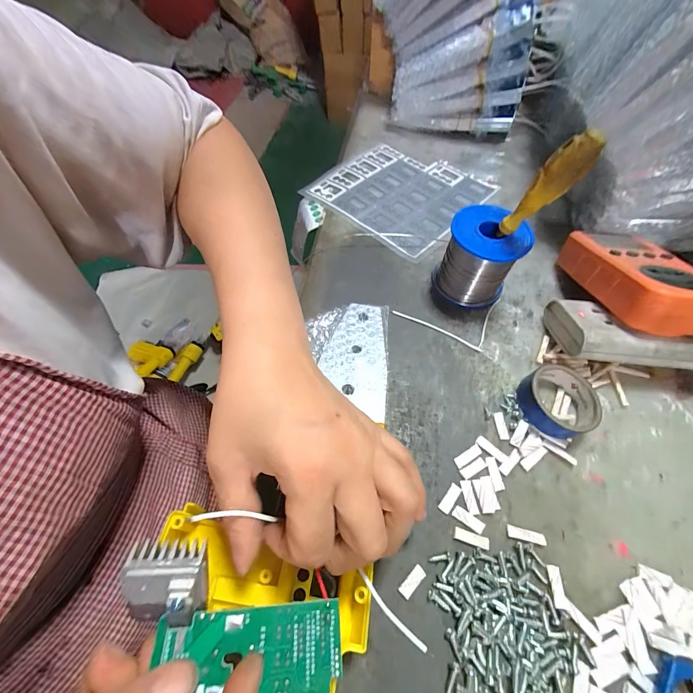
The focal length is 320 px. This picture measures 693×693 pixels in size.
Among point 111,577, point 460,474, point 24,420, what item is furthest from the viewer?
point 111,577

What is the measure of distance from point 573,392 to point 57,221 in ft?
1.224

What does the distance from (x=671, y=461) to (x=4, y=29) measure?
1.499 ft

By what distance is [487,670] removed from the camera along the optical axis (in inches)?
6.54

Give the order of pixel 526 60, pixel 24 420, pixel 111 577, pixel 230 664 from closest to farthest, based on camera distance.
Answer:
1. pixel 230 664
2. pixel 24 420
3. pixel 111 577
4. pixel 526 60

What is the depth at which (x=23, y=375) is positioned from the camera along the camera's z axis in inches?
6.31

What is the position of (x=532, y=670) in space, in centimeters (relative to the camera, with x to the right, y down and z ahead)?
(9.7, 16.7, 16.3)

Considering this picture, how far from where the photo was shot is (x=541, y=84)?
16.70 inches

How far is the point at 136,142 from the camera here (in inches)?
7.67

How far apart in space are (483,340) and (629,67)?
24.4cm

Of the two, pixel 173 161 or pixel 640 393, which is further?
pixel 640 393

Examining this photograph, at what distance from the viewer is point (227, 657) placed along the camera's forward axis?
0.140 metres

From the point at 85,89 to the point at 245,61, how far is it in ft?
9.008

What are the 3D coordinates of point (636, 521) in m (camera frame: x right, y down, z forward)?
(0.191, 0.115, 0.207)

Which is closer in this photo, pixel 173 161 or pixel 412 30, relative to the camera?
pixel 173 161

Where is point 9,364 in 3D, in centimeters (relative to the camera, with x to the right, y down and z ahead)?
(-16.3, 0.9, 15.6)

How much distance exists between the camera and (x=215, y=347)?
1175mm

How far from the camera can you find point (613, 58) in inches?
10.70

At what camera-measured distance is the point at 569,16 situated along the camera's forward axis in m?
0.370

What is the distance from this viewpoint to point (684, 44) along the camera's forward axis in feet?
0.740

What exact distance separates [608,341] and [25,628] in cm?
44.2

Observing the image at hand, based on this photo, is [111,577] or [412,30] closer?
[111,577]

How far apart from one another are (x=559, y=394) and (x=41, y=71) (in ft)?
1.219
